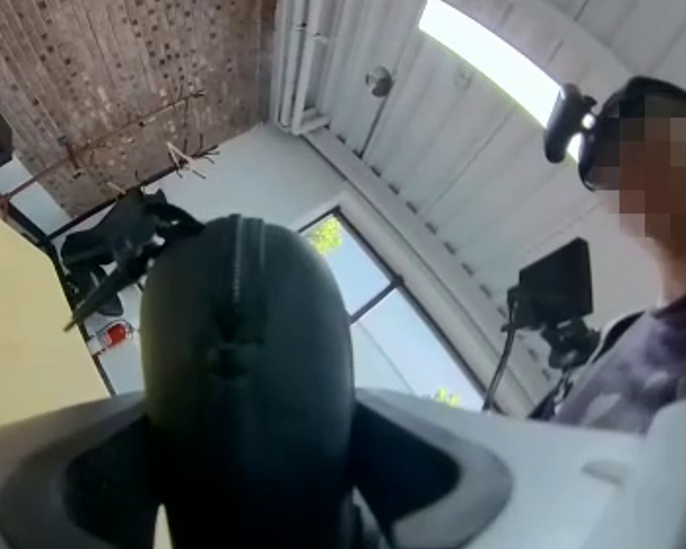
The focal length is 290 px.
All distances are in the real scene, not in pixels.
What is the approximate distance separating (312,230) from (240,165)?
89.9 centimetres

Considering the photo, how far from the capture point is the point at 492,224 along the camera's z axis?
214.5cm

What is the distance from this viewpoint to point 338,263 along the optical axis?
2.69 meters

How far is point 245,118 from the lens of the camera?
7.944ft

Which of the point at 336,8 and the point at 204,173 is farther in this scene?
the point at 204,173

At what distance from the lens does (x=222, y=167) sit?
2.36m

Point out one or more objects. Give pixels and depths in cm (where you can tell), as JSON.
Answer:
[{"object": "zipper", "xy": [238, 275]}, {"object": "black oval case", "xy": [242, 430], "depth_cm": 7.1}]

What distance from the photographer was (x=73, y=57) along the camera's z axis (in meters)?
0.92

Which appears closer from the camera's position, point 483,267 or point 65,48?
point 65,48

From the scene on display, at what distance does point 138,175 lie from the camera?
194.3cm

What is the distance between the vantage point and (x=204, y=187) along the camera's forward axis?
2250 mm

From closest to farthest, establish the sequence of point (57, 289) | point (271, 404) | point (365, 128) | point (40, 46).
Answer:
point (271, 404) < point (57, 289) < point (40, 46) < point (365, 128)

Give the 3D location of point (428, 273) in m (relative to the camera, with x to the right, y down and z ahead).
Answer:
(0.724, -0.003, 2.591)

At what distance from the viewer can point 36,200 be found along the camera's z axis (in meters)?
1.31

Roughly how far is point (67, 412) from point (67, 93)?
208.8 cm

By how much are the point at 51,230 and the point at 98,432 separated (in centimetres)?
269.2

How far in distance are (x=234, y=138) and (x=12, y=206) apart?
6.615 feet

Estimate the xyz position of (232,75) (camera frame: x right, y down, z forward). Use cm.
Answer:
(-80.3, -159.8, 192.3)
